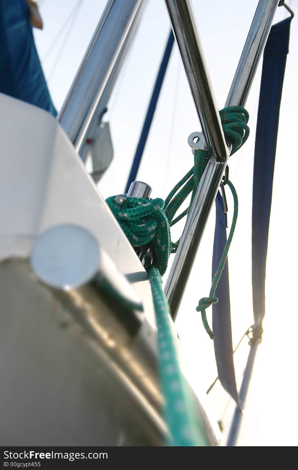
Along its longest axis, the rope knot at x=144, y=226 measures 100 mm.
